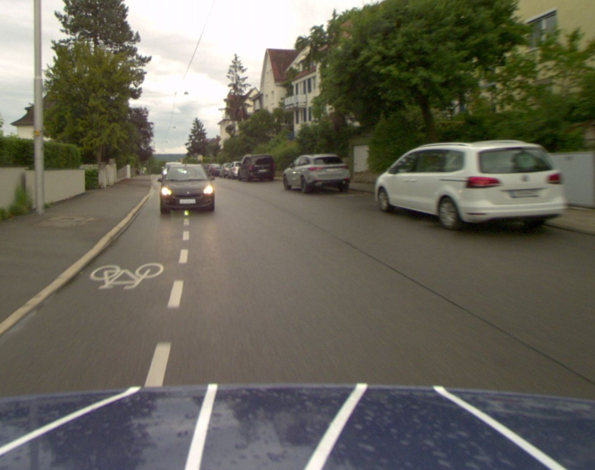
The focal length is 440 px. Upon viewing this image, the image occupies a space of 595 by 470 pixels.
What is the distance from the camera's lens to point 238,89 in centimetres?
5876

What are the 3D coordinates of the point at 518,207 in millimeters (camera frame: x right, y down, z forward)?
(3693, -554, 8556)

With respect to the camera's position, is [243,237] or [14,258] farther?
[243,237]

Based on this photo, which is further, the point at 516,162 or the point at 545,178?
the point at 516,162

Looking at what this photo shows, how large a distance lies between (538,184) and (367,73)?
424 inches

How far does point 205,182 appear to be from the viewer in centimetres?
1339

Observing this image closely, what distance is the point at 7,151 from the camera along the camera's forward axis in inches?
462

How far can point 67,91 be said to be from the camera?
27288 millimetres

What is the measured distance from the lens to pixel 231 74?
58.4m

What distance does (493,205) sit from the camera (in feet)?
27.9

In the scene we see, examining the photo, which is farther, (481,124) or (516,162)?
(481,124)

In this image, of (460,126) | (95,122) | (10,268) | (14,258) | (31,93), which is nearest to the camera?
(10,268)

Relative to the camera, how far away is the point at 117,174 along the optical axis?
28.1 metres

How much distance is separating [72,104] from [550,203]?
30291 millimetres

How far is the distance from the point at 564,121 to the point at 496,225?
23.0ft

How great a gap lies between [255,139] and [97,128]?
23909 mm

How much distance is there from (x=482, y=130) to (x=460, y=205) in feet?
34.9

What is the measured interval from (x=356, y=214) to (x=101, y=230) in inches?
255

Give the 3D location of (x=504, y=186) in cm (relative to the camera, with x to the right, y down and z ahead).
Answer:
(346, -90, 848)

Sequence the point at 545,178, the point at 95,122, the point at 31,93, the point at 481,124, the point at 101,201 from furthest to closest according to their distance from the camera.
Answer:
the point at 95,122, the point at 481,124, the point at 101,201, the point at 31,93, the point at 545,178

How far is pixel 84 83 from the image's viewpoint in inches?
995

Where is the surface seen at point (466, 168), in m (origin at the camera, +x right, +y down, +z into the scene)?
(2.96, -1.26, 8.67)

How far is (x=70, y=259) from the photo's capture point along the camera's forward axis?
714 cm
